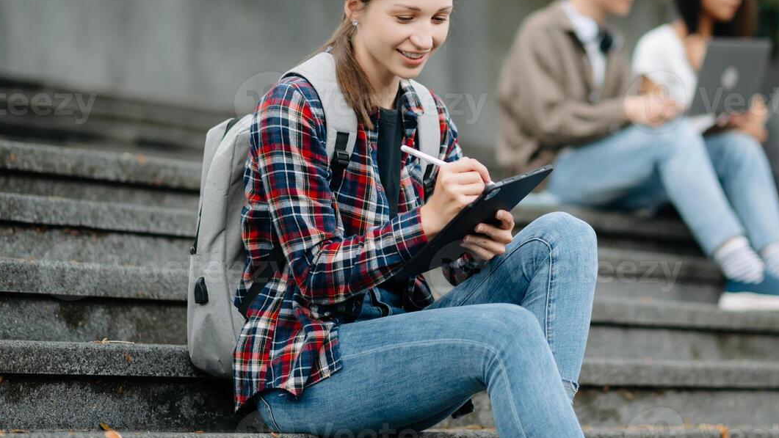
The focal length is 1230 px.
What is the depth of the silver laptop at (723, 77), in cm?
427.3
